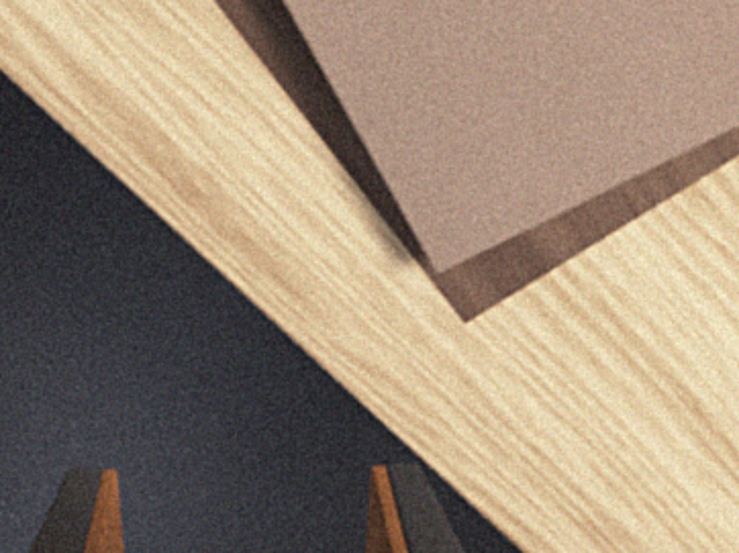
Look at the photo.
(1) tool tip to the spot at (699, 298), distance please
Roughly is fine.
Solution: Approximately 30 cm.
